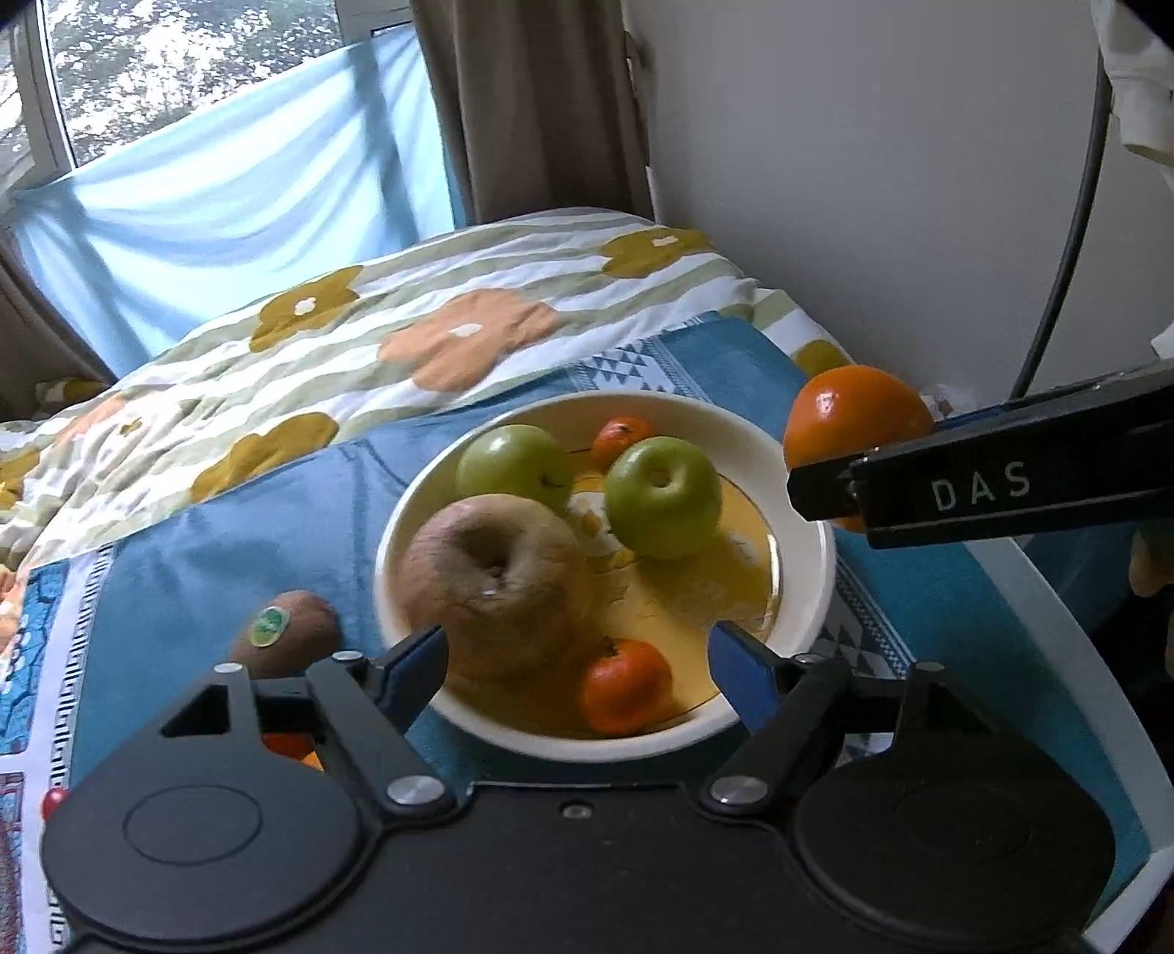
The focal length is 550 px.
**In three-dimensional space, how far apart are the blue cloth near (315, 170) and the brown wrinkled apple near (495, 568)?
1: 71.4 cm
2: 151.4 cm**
2

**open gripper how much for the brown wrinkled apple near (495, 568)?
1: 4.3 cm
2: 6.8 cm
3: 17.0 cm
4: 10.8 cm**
2

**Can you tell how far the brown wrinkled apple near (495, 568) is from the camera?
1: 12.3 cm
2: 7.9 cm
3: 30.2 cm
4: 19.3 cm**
4

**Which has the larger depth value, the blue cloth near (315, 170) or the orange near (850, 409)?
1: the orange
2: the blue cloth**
2

